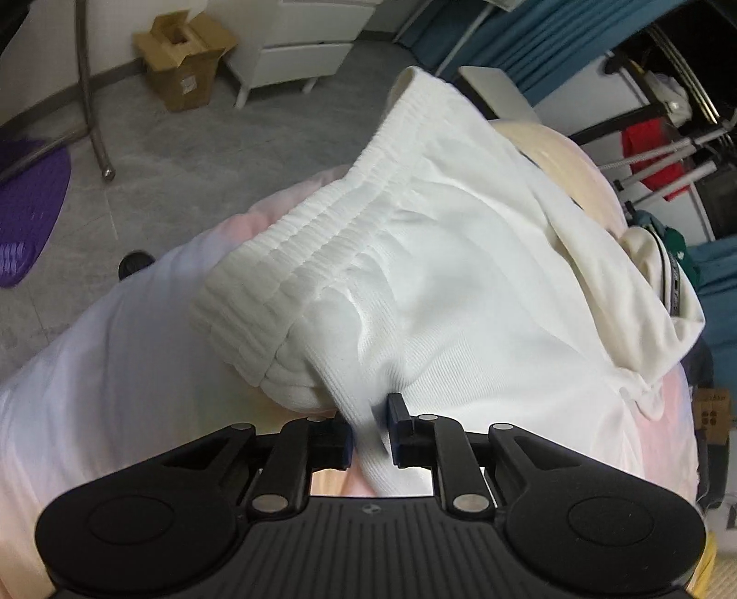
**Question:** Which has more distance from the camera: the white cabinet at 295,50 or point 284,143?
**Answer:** point 284,143

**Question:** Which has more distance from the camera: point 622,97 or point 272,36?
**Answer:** point 622,97

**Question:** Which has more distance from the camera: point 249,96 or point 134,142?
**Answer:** point 249,96

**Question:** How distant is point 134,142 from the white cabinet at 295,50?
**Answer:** 0.581m

